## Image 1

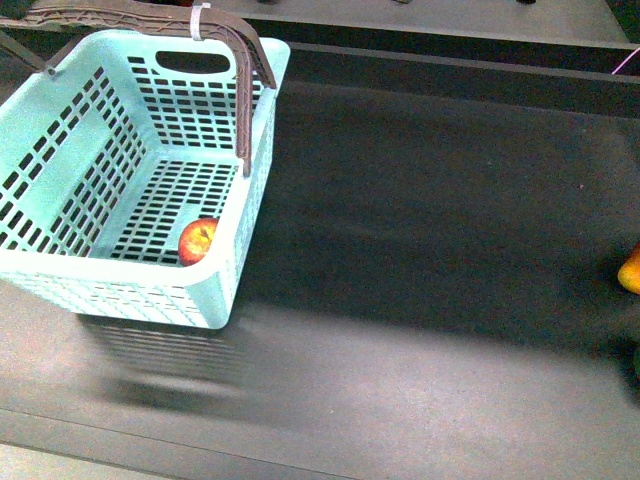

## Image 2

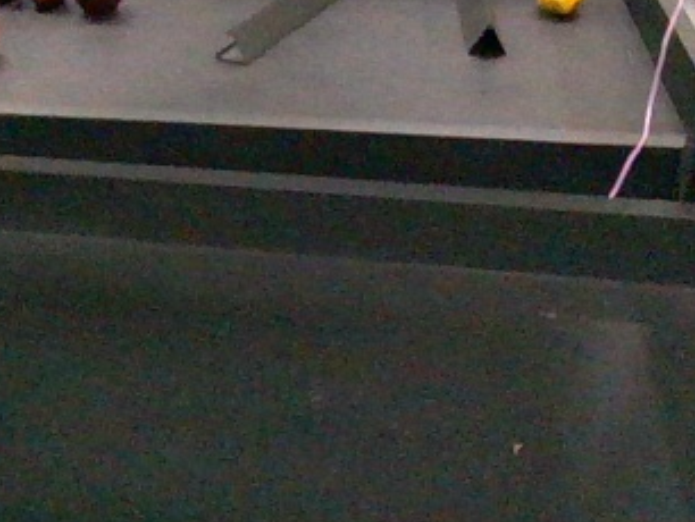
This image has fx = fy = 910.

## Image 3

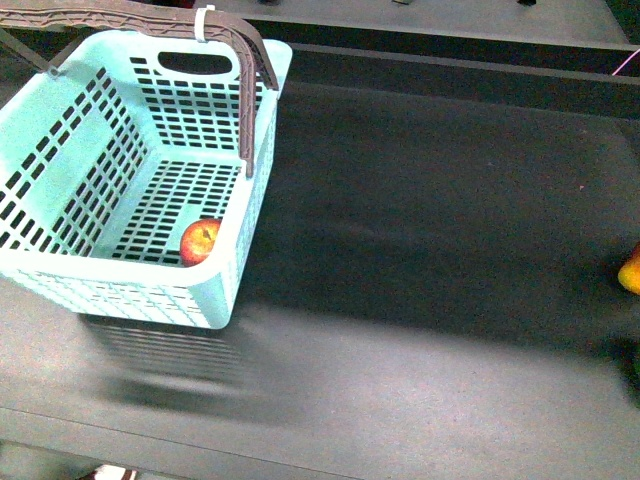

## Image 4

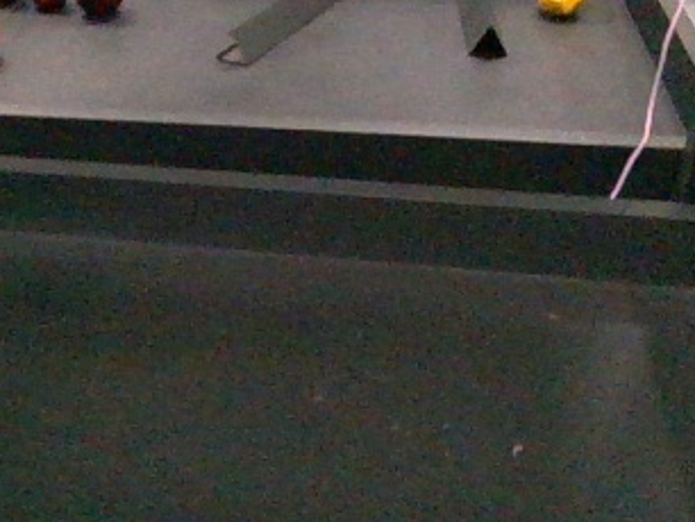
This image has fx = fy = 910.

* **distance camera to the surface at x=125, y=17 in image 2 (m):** 1.301
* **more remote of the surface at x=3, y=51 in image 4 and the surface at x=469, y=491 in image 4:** surface at x=3, y=51 in image 4
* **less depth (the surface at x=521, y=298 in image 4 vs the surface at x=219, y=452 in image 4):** surface at x=219, y=452 in image 4
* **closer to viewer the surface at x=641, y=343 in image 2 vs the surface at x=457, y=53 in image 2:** surface at x=641, y=343 in image 2
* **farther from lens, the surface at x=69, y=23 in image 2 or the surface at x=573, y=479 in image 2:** surface at x=69, y=23 in image 2
